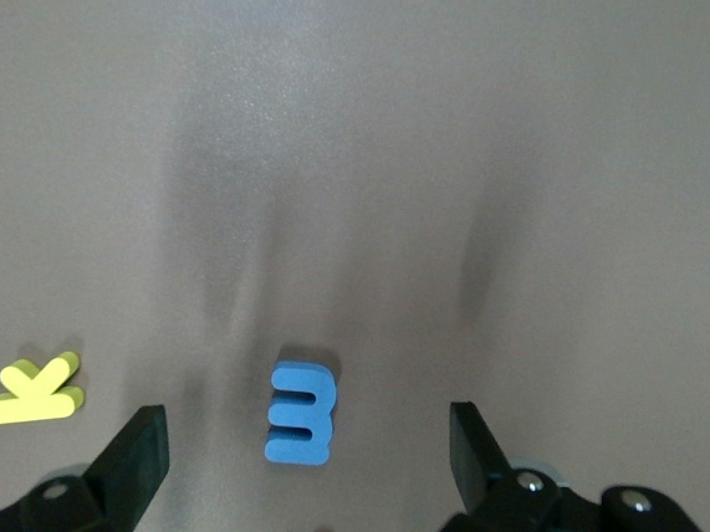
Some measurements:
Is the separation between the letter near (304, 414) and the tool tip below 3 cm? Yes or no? Yes.
